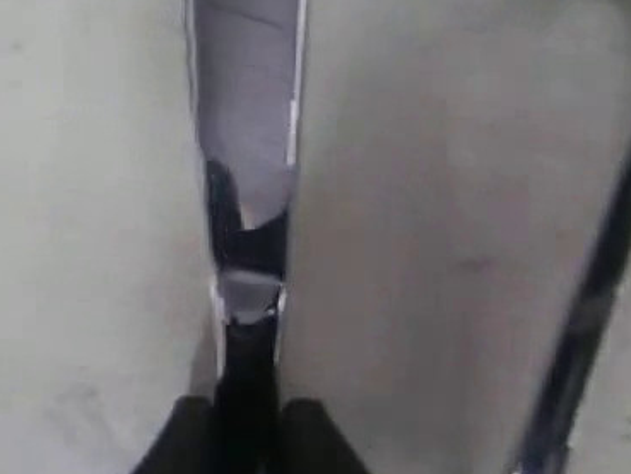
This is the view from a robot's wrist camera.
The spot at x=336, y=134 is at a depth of 11.5cm.
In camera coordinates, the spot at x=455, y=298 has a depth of 12.1cm.
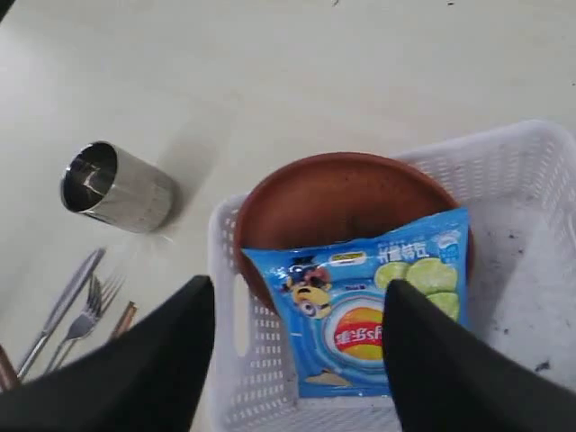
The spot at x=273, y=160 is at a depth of 40.5cm.
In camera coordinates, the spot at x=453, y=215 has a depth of 23.2cm.
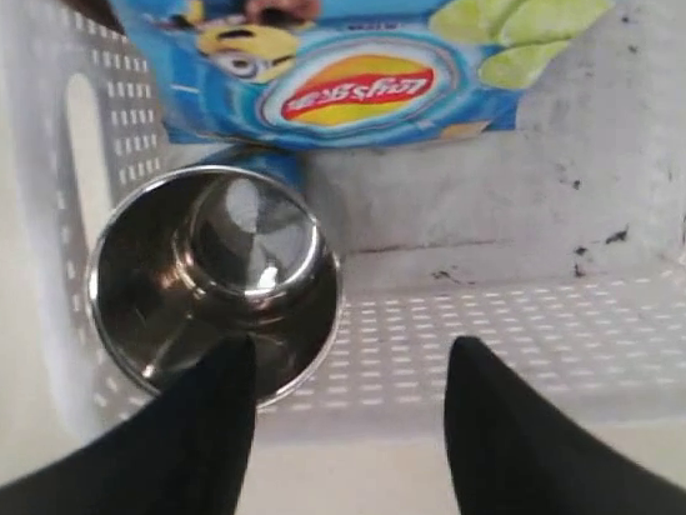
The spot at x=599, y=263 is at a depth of 24.3cm.
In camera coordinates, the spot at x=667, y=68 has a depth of 22.5cm.
